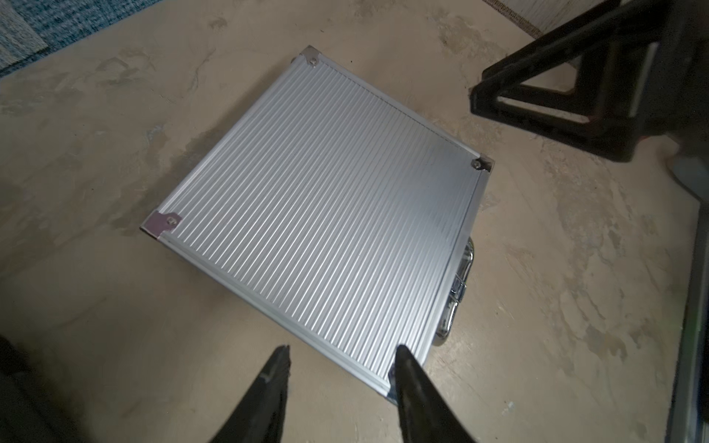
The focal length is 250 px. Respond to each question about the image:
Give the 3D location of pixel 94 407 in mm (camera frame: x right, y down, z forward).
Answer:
(-177, 128, 175)

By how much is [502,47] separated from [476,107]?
1.074 ft

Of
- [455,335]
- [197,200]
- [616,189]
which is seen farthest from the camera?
[616,189]

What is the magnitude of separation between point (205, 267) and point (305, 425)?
0.458ft

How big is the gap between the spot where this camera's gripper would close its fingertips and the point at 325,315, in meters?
0.069

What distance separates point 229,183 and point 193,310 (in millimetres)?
106

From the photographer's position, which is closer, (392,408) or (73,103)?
(392,408)

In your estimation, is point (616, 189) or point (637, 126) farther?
point (616, 189)

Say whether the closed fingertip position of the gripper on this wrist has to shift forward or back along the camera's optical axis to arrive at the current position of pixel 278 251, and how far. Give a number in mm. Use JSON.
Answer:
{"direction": "forward", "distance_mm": 74}

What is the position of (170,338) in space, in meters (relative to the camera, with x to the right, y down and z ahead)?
(-0.137, 0.091, 0.195)

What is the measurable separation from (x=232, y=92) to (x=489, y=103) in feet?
0.823

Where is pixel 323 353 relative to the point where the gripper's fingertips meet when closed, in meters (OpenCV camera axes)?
(-0.013, 0.031, 0.060)

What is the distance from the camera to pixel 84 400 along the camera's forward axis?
0.176 metres

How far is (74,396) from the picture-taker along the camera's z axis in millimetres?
175

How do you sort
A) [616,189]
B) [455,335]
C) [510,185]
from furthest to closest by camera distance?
[616,189] > [510,185] > [455,335]

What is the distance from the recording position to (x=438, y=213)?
0.200m

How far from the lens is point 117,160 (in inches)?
9.01

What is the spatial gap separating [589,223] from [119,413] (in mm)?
493

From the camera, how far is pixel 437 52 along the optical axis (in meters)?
0.350

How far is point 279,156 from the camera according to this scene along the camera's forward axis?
0.193 meters

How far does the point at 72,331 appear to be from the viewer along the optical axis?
186 mm

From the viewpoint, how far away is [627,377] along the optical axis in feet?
0.814

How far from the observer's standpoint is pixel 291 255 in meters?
0.171

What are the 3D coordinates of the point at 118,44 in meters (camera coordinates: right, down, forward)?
(-0.241, -0.172, 0.264)

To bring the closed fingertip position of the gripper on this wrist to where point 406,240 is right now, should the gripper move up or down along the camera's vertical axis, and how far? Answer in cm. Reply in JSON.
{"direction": "up", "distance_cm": 3.3}

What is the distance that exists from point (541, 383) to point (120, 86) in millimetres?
493
